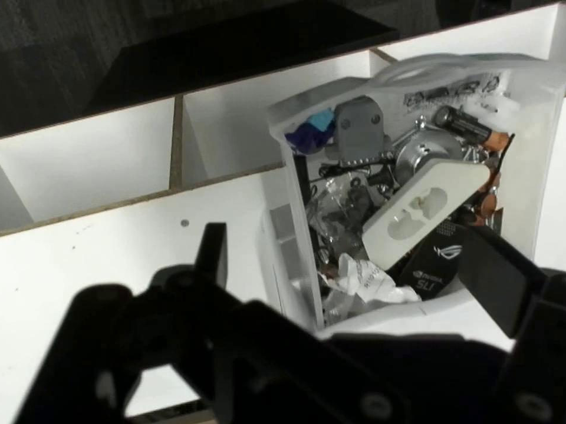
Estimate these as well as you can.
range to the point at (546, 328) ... 9.2 cm.
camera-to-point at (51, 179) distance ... 66.5 cm.
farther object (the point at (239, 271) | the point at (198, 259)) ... The point at (239, 271).
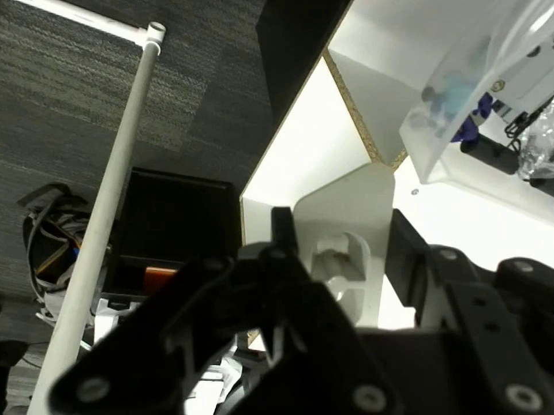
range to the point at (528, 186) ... 23.5 cm.
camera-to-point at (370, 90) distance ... 54.9 cm.
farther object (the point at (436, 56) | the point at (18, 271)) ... The point at (18, 271).
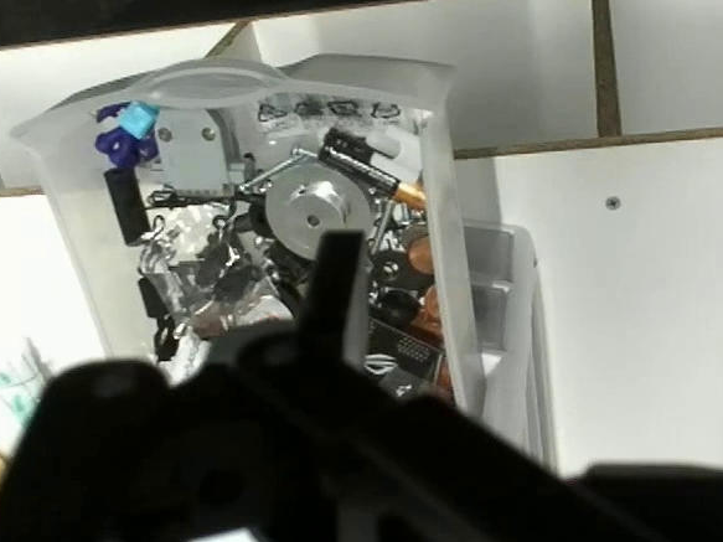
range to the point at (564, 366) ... 53.6 cm.
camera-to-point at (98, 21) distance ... 136.9 cm.
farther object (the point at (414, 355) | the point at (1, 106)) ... The point at (1, 106).
